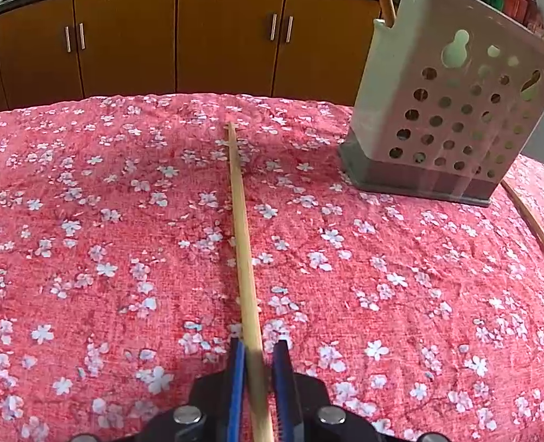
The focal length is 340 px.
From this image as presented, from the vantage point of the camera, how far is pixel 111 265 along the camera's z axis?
0.470 feet

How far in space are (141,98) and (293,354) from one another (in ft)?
0.850

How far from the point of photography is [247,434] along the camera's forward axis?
99 millimetres

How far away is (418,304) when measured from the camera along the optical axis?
0.151 metres

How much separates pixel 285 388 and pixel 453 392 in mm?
87

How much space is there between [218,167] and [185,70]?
43.91 inches

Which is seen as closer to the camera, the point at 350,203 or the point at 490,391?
the point at 490,391

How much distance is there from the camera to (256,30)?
3.551 ft

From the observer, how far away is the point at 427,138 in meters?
0.190

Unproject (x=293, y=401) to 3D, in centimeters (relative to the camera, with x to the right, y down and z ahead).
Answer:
(0.6, 4.7, 8.0)

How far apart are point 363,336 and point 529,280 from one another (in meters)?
0.146

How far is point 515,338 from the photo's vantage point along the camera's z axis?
14.1cm

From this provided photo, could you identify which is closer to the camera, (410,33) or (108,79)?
(410,33)

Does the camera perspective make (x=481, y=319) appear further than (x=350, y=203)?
No

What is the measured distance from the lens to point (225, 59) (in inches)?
45.18

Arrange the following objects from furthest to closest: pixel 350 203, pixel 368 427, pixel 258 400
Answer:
pixel 350 203 > pixel 258 400 > pixel 368 427

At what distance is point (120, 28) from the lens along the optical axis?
972 millimetres

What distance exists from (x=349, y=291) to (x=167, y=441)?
110mm

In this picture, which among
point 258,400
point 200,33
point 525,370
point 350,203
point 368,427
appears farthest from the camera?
point 200,33

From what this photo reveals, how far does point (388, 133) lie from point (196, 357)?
0.160 m

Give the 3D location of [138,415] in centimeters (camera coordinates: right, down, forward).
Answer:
(-4.7, 6.7, 9.6)

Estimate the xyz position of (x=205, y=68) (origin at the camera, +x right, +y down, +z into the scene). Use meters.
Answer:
(-0.240, -0.579, 1.154)

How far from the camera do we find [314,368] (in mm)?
121
